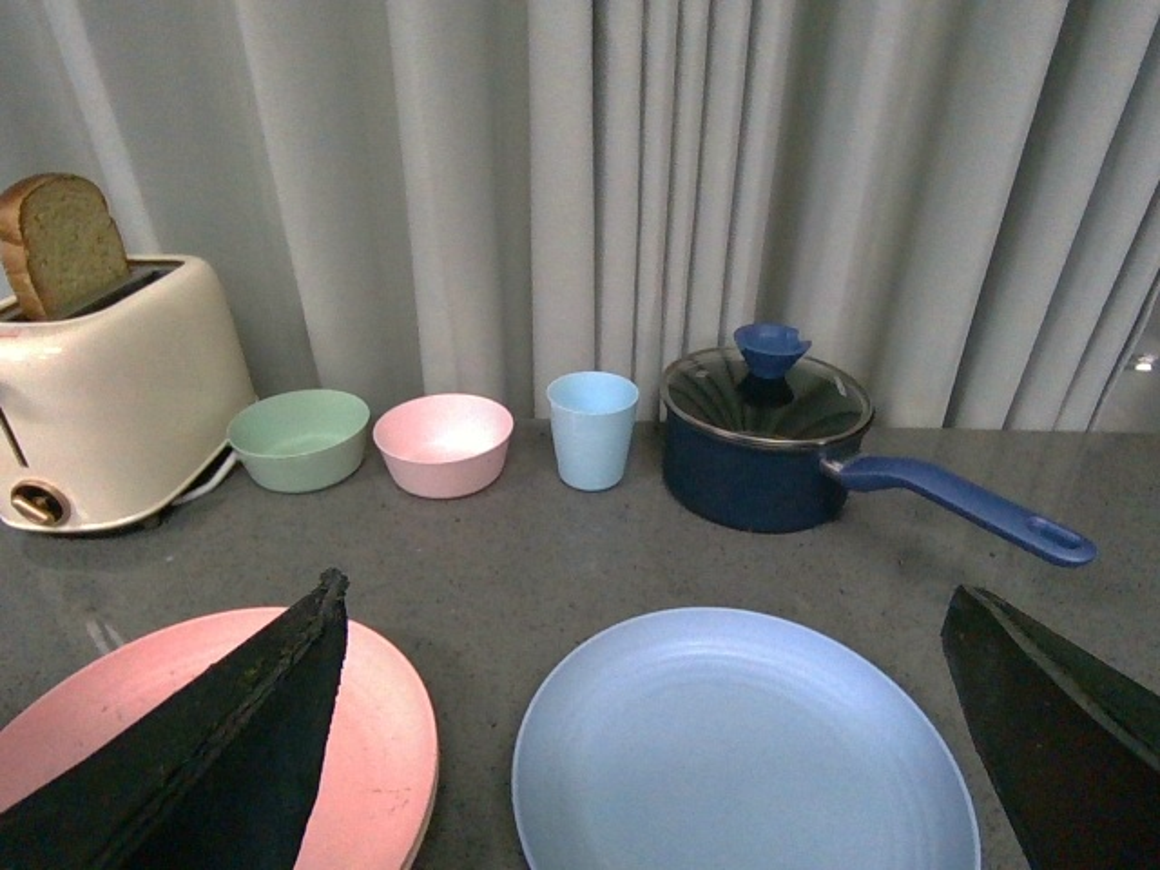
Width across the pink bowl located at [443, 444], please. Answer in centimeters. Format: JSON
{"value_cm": 11.0}
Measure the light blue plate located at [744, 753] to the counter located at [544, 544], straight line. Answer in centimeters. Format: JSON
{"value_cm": 22.0}
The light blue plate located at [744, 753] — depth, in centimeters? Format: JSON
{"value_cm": 39.1}
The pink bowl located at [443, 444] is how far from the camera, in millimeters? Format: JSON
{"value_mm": 663}
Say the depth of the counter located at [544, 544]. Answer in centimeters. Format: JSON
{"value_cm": 55.5}
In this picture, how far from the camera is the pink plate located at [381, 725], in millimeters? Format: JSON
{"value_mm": 386}
